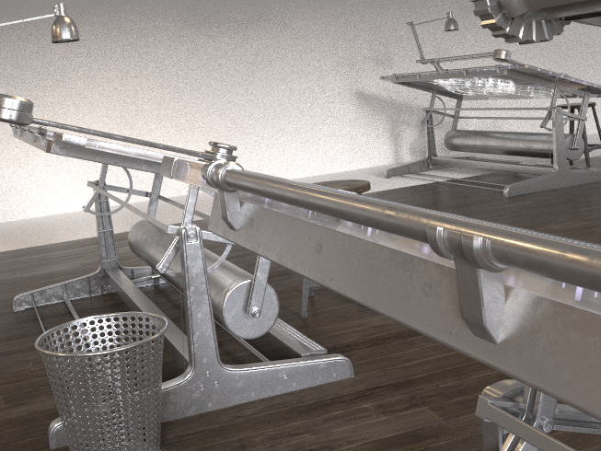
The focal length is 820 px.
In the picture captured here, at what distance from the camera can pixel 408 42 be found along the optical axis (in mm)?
8330

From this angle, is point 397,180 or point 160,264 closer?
point 160,264

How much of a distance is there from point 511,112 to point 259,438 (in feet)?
23.8

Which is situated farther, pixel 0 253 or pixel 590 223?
pixel 0 253

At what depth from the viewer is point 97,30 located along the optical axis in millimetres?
7095

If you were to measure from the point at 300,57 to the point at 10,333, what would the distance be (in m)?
4.98

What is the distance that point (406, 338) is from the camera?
306 cm

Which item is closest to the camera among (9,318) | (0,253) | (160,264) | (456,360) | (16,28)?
(160,264)

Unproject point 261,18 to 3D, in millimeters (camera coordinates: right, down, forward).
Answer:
(-368, -1978, 7686)

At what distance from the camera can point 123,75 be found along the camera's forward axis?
7.24 meters

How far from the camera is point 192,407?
2.52 metres

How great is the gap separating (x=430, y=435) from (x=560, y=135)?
13.6 feet

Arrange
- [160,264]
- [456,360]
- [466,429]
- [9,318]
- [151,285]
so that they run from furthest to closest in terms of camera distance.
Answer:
[151,285] → [9,318] → [456,360] → [160,264] → [466,429]

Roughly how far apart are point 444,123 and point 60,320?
577 centimetres

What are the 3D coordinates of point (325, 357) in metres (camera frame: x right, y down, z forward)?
(0.08, 0.43, 2.69)

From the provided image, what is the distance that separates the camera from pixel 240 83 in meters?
7.69

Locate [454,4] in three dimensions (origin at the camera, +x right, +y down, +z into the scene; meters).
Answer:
(1.60, -2.31, 8.48)

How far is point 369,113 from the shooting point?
27.1 feet

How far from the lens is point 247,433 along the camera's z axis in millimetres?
2367

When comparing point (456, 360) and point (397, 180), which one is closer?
point (456, 360)

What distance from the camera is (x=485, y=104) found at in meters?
8.79

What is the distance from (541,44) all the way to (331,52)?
2527mm

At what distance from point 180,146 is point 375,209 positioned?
23.7 feet
